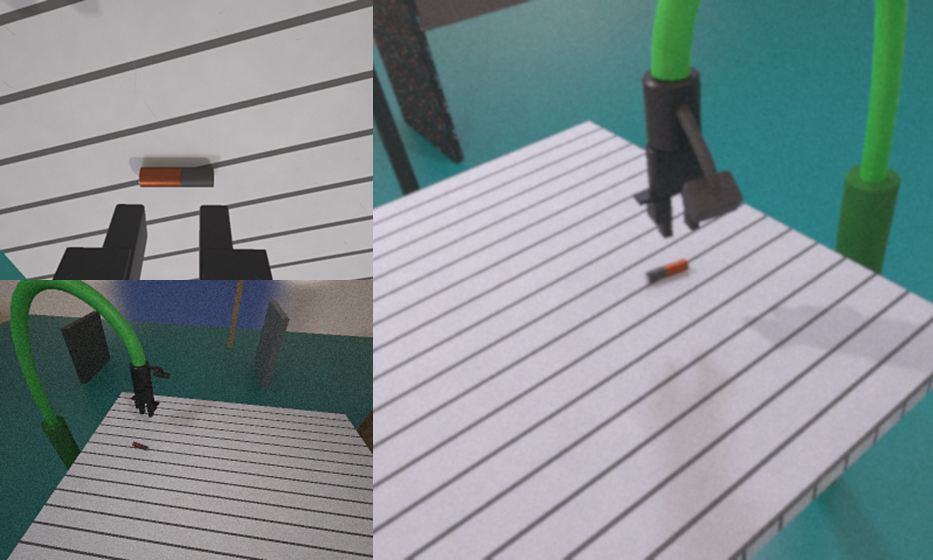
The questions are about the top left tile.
Let me know the depth of the battery.
roughly 26.2 centimetres
Does the direction the gripper faces take it within 4 centimetres of the battery? (yes/no)
no
